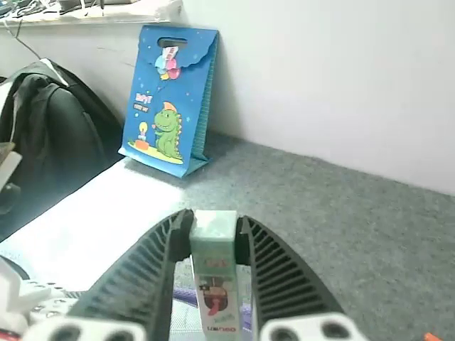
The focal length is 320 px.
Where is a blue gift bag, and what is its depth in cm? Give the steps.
Position in the image: (165, 129)
Opposite edges: (162, 170), (173, 27)
Span in the image = √((173 - 162)² + (170 - 27)²) = 143 px
Physical span ≈ 25.2 cm
Depth = focal length · physical span / span in the image = 320 · 25.2 / 143 = 56.4 cm
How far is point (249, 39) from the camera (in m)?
0.49
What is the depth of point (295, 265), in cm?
10.0
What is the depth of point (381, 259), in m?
0.39
